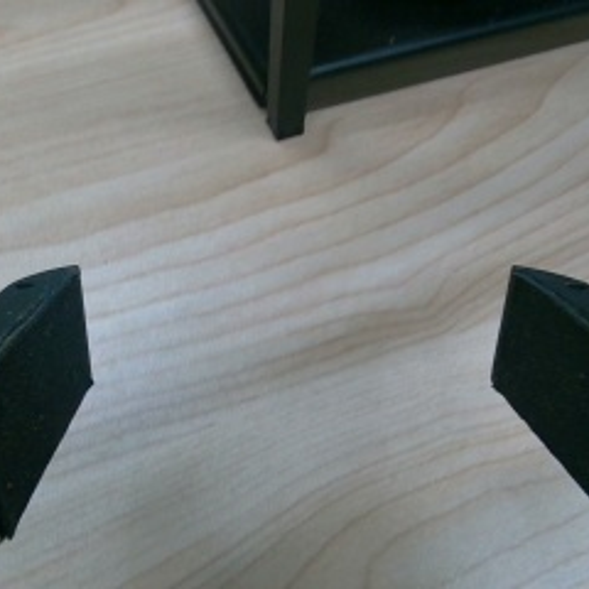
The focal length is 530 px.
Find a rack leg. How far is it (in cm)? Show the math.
Location: (293, 67)
Endpoints: (269, 68), (310, 70)
Apparent size = sqrt((310 - 269)^2 + (70 - 68)^2) = 41 px
Real size ≈ 1.2 cm
Distance = focal length * real size / apparent size = 530 * 1.2 / 41 = 15.5 cm
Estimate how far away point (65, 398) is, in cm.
9.0
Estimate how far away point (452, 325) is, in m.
0.141
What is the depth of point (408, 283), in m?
0.148
